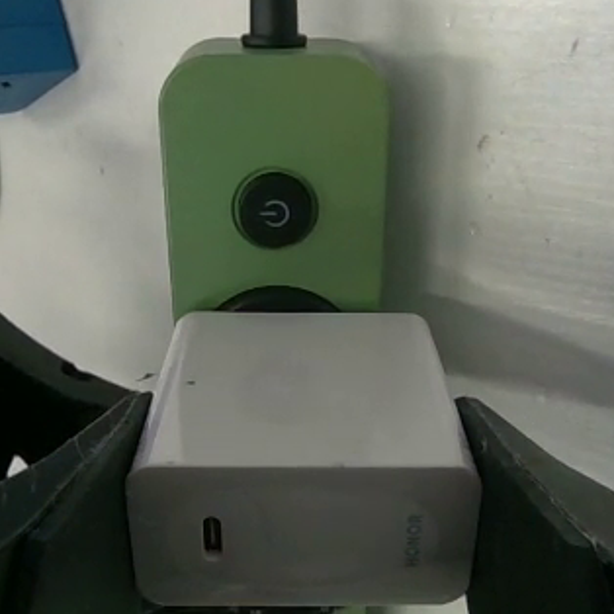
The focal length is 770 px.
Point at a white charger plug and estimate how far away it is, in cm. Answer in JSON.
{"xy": [302, 460], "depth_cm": 11.6}
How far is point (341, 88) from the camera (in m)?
0.148
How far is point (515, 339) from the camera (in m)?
0.168
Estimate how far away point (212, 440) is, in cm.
12.0
